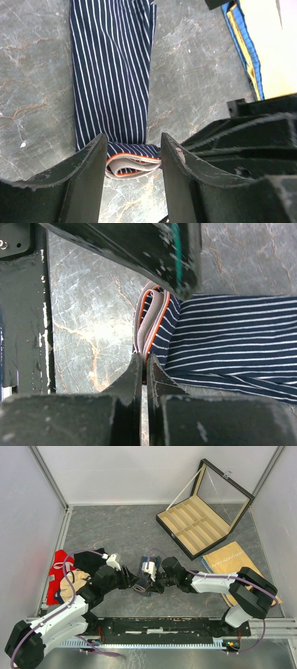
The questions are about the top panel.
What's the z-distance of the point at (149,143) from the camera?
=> That's 0.267 m.
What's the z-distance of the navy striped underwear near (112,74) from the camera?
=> That's 0.227 m.
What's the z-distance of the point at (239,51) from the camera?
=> That's 0.432 m.
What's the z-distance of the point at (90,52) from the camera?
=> That's 0.212 m.
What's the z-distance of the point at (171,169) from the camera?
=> That's 0.100 m.
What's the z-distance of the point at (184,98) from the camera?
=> That's 0.318 m.
